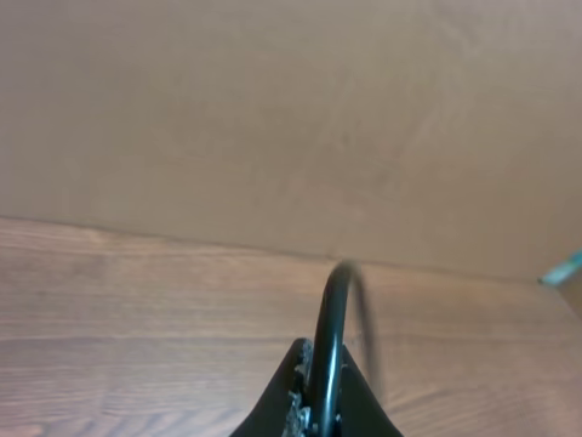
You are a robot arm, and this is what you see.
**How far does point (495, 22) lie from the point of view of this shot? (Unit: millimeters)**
Approximately 476 mm.

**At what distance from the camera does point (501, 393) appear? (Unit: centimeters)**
Approximately 64.6 cm.

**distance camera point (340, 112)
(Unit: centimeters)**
Approximately 52.3 cm.

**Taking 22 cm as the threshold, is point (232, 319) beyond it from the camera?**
Yes.

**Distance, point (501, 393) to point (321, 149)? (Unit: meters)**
Approximately 0.518 m.

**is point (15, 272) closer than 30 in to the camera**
Yes.

